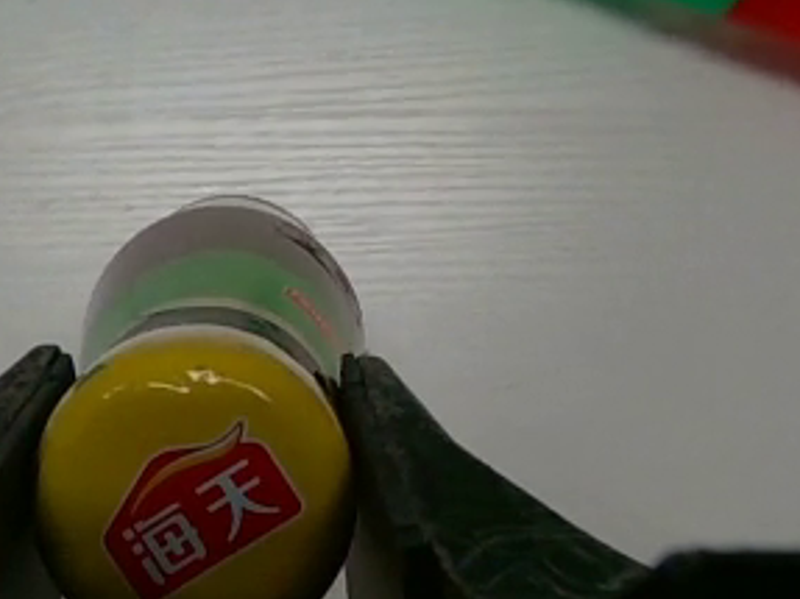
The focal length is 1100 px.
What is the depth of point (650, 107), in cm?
38.3
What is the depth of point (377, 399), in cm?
12.1
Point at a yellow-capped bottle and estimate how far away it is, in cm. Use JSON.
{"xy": [193, 494], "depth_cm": 10.7}
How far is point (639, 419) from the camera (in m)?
0.374
